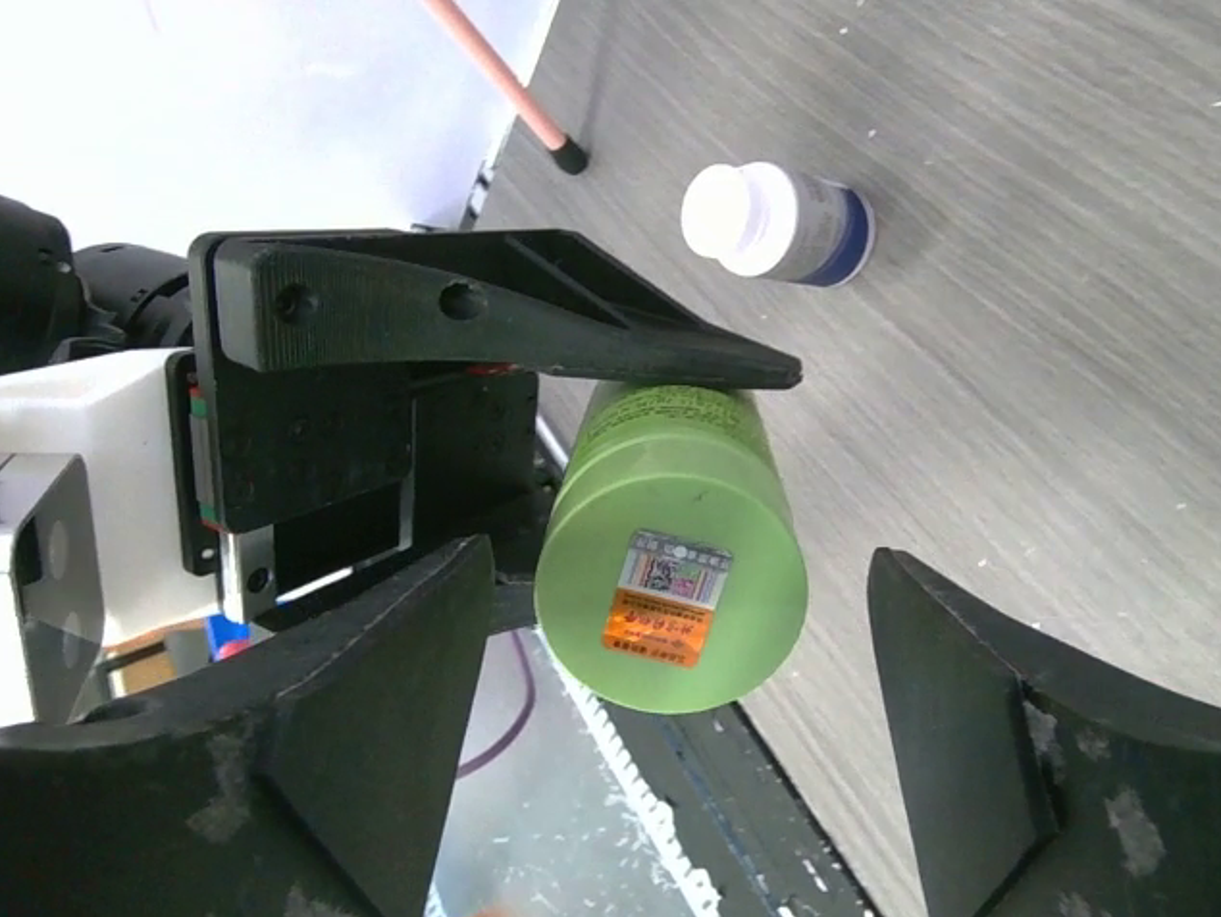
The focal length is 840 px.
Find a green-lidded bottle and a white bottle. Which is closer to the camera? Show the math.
Green-lidded bottle: pixel (671, 596), depth ≈ 14.9 cm
White bottle: pixel (779, 222), depth ≈ 36.0 cm
Depths: 14.9 < 36.0
Closer: green-lidded bottle
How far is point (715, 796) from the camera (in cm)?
50.3
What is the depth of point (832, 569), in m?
0.432
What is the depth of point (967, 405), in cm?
37.3
